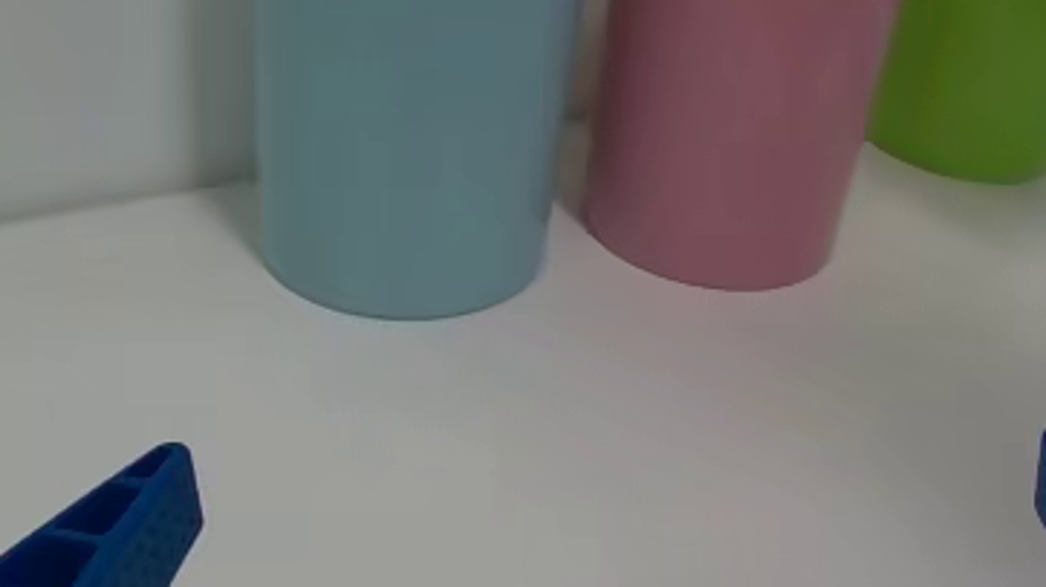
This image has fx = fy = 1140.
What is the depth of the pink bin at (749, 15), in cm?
55.5
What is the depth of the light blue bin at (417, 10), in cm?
48.1
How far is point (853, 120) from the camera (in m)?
0.559
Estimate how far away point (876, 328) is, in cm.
55.9
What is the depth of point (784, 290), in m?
0.581
